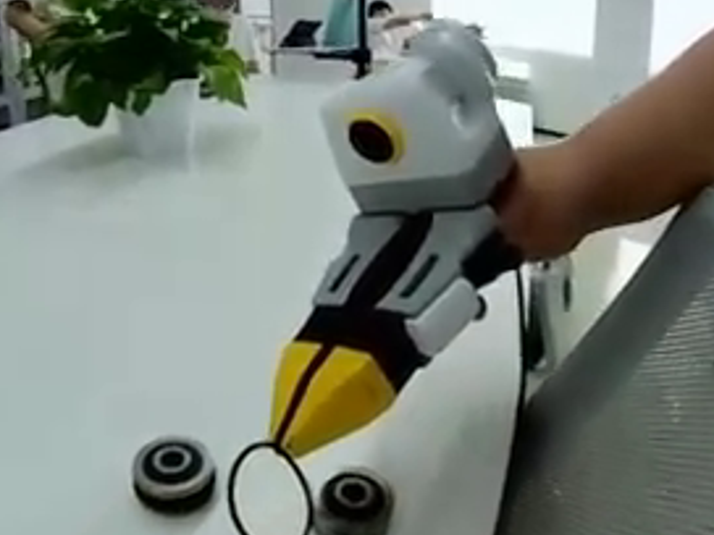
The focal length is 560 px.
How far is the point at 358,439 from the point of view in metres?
0.318

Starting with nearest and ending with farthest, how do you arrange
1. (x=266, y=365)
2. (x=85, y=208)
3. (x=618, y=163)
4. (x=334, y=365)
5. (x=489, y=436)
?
1. (x=334, y=365)
2. (x=618, y=163)
3. (x=489, y=436)
4. (x=266, y=365)
5. (x=85, y=208)

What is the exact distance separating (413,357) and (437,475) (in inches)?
4.41

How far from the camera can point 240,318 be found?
426 mm

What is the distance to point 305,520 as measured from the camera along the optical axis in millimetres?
258

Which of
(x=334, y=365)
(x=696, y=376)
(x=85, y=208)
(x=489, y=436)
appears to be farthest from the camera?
(x=85, y=208)

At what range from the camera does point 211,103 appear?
1.354 meters

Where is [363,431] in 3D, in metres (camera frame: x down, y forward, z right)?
(0.097, 0.324, 0.006)

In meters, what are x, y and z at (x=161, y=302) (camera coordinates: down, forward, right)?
(0.028, 0.440, -0.161)

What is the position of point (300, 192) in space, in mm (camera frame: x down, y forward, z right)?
(-98, 722, -72)

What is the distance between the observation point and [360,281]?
25.4cm

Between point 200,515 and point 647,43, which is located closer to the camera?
point 200,515

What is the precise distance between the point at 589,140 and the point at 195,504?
28.6 centimetres

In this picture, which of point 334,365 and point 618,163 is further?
point 618,163

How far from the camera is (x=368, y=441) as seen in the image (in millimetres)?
317

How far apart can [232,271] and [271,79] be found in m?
1.495

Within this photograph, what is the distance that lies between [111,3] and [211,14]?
0.553 ft

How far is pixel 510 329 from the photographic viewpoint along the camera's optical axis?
1.476ft

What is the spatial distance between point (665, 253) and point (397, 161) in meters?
0.177

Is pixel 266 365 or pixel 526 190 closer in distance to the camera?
pixel 526 190

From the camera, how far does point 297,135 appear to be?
1035 mm

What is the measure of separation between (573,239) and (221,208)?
1.520ft

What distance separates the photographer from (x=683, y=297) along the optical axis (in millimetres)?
273
